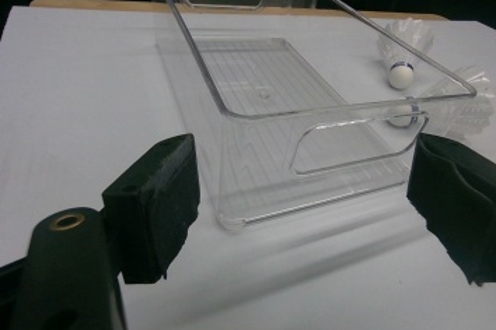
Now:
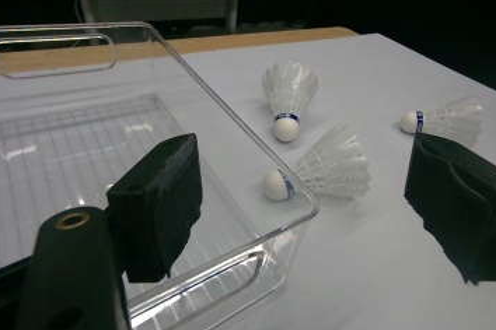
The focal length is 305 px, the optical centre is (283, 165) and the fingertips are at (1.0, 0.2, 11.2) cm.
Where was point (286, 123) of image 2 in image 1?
[403, 71]
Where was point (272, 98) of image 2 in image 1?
[387, 53]
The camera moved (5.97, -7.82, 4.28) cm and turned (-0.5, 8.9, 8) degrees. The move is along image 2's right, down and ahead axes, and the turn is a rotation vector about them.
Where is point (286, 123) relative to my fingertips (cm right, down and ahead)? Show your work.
In image 1: (403, 71)
Lens distortion: small
With the camera's turn undone = (403, 71) rotated by (0.5, -8.9, -8) degrees = (338, 60)
Disparity in y = 60 - 123 = -63 px
Pixels from centre = 60 - 165 = -105 px
Depth = (focal length * move down - pixels from centre * move ahead) / disparity = (305 * (-7.82) - (-105) * 4.28) / (-63) = (-2385.1 - (-449.4)) / (-63) = -1935.7 / (-63) = 30.7 cm
Right of the camera = (x - centre x) * depth / focal length = (286 - 283) * 30.7 / 305 = 0.3 cm
Down from the camera = (y - centre y) * depth / focal length = (123 - 165) * 30.7 / 305 = -4.2 cm
From the fingertips = (right, down, depth) - fingertips = (0.3, -4.2, 30.7) - (1.0, 0.2, 11.2) = (-0.7, -4.4, 19.5) cm
Would closing now pinch that exact spot? no
